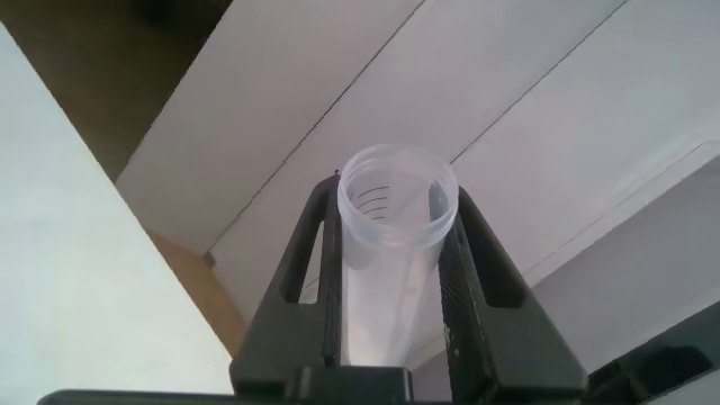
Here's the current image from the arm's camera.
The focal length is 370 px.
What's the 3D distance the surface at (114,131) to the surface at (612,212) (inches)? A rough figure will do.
My estimate is 75 in.
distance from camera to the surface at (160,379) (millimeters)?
319 mm or so.
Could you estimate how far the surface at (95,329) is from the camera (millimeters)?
Roughly 309 mm.
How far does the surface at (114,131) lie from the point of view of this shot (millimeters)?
Maybe 1668 mm.
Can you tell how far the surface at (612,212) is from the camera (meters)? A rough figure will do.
About 0.68 m.
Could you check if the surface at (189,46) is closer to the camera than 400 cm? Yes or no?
Yes.
